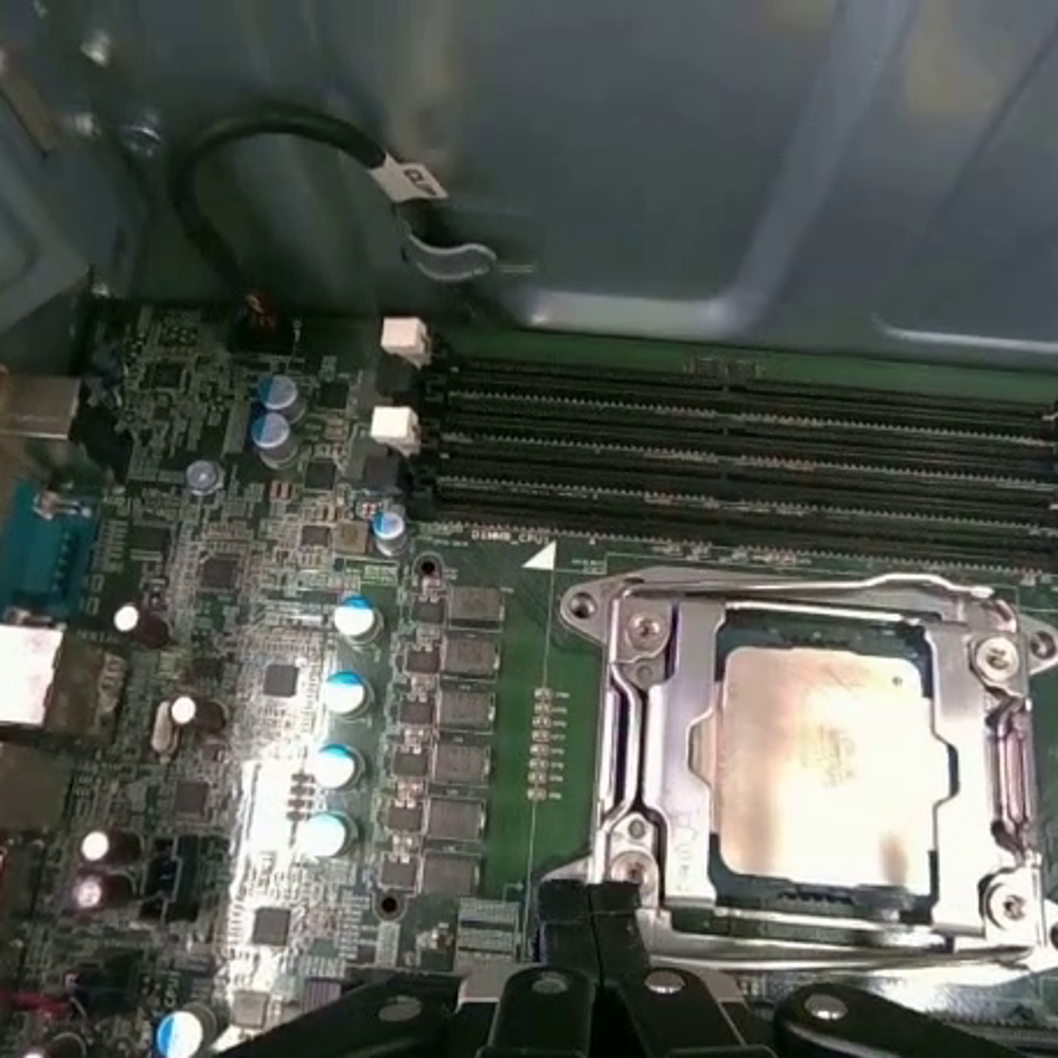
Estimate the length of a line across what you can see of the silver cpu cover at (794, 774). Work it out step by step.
Physical size ~ 8.2 cm
Edge pixels: (601, 769), (1033, 781)
Size in pixels = sqrt((1033 - 601)**2 + (781 - 769)**2) = 432 px
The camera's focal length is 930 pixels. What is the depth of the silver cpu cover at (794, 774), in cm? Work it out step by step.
Distance = focal length * physical size / size in pixels = 930 * 8.2 / 432 = 17.7 cm
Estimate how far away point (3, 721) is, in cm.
15.3
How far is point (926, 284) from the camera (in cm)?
18.3
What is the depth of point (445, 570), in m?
0.19
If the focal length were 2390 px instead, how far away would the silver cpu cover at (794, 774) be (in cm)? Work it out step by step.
Distance = focal length * physical size / size in pixels = 2390 * 8.2 / 432 = 45.4 cm
